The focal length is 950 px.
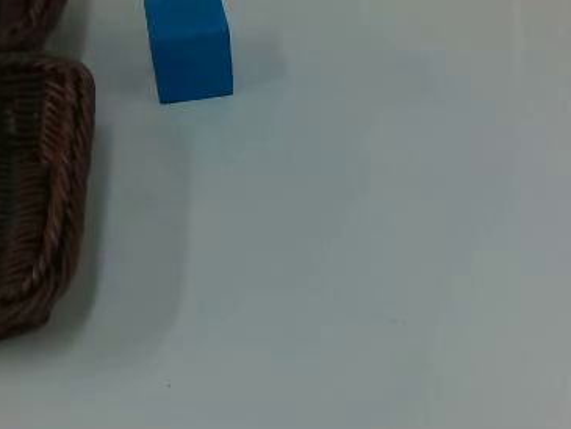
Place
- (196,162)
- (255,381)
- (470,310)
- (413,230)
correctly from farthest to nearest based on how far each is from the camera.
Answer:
1. (196,162)
2. (413,230)
3. (470,310)
4. (255,381)

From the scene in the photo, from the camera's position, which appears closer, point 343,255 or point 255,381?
point 255,381

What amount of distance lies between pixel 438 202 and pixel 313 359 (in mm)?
135

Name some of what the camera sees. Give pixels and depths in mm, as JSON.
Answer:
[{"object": "blue cube", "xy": [188, 44], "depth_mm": 594}]

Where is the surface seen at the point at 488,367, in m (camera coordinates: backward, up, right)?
(-0.472, -0.076, 0.100)

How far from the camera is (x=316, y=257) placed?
52.6cm

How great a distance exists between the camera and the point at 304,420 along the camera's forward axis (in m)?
0.450

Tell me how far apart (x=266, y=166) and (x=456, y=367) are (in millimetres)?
178

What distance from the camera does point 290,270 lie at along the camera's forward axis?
0.520m

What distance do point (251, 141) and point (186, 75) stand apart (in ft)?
0.200

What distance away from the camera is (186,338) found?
486mm

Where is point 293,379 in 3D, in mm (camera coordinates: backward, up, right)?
(-467, -82, 4)

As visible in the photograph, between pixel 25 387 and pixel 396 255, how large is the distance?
0.210m

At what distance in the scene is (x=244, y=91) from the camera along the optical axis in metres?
0.633

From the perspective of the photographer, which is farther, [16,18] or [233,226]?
[16,18]

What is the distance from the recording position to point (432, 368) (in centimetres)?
47.1

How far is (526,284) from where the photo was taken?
1.676 ft

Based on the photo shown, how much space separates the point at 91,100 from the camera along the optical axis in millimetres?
526
